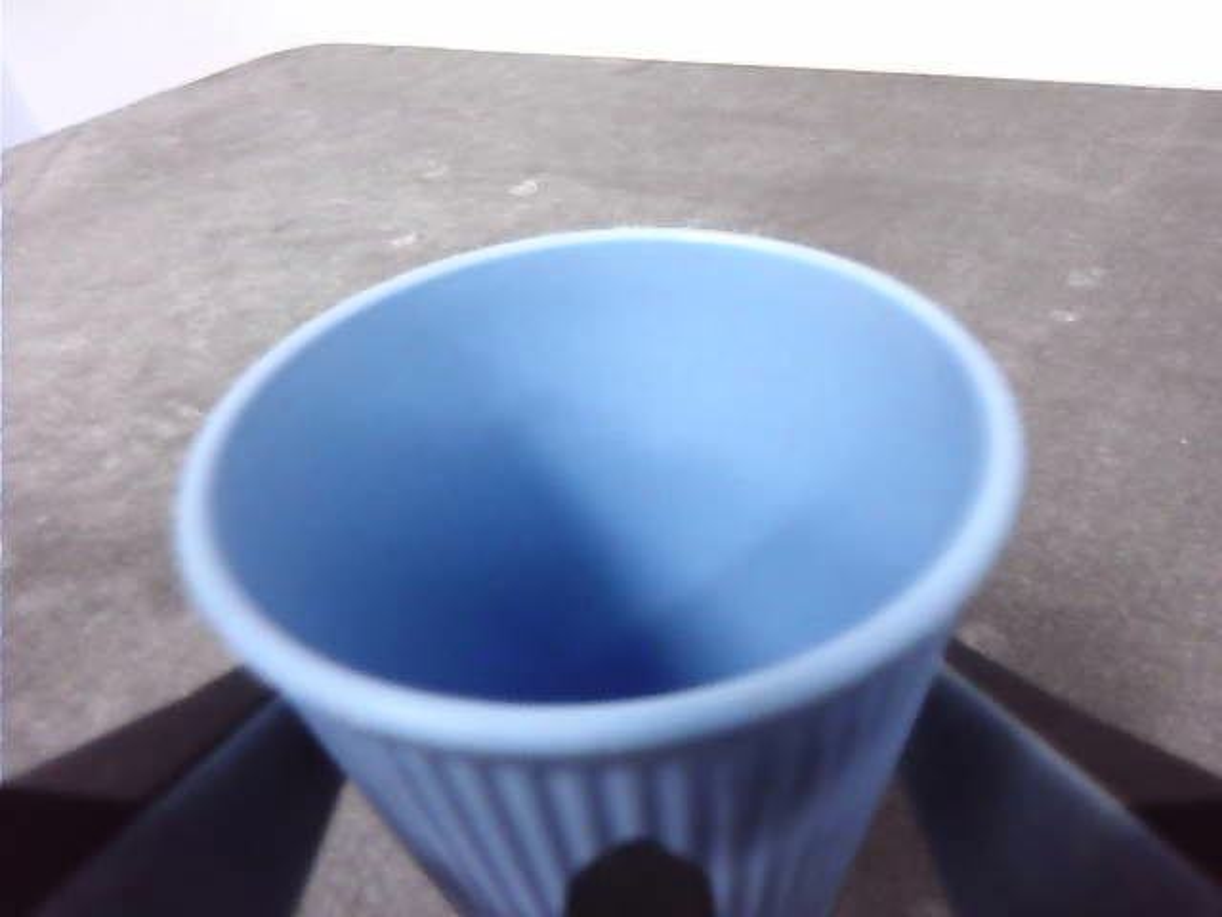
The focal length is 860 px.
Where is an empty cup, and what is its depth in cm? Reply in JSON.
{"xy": [611, 497], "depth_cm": 13.6}
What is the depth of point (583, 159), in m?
0.458
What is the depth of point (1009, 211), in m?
0.356
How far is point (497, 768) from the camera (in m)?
0.064
